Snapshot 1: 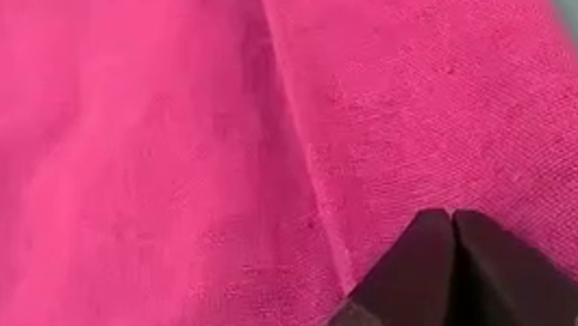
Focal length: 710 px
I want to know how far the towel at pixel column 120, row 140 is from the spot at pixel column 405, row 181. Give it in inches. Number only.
2.7
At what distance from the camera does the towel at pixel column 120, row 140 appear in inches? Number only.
6.1
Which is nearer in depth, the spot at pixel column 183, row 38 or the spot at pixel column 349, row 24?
spot at pixel column 349, row 24
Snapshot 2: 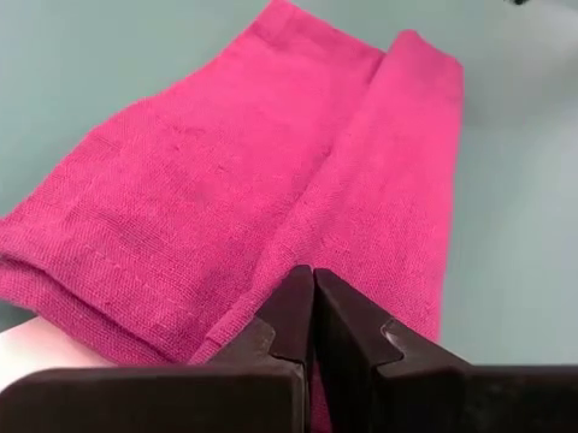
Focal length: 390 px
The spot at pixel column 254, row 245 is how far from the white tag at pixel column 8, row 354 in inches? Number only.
3.0
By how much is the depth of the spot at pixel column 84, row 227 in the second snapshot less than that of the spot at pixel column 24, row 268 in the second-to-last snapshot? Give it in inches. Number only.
1.8
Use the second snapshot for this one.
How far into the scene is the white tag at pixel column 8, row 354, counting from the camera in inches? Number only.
4.0
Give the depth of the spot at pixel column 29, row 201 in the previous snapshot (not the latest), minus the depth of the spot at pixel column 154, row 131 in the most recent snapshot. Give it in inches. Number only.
1.0
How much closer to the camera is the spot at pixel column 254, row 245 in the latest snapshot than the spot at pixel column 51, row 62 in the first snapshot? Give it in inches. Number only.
2.0
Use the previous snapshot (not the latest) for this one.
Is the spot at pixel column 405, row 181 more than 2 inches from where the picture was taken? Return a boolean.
true
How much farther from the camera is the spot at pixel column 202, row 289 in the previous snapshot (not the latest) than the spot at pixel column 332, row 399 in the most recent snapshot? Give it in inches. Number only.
1.8
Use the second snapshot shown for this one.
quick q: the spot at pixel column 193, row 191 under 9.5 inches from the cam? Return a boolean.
true
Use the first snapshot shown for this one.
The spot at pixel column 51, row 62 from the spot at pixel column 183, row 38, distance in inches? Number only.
1.6
